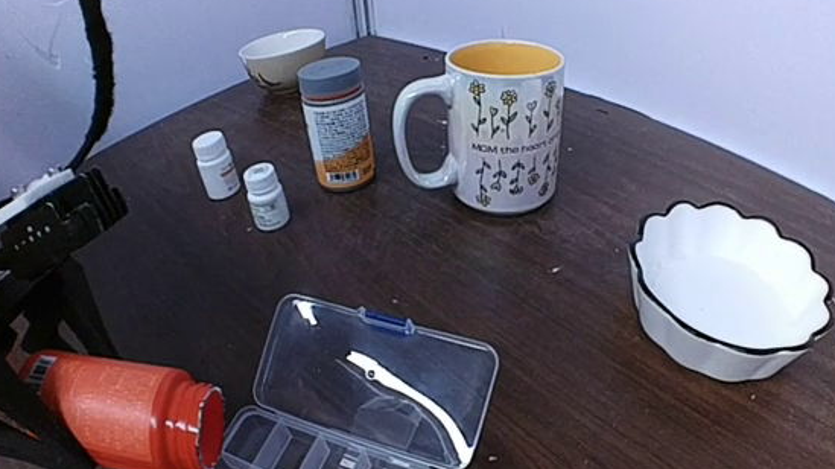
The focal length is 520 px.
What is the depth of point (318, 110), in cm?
37.6
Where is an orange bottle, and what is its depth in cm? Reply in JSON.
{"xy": [143, 419], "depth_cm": 18.4}
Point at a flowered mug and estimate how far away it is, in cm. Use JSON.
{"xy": [502, 86], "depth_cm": 32.1}
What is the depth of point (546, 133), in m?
0.36
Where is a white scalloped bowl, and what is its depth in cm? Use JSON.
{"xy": [732, 297], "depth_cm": 32.5}
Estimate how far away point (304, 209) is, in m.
0.42
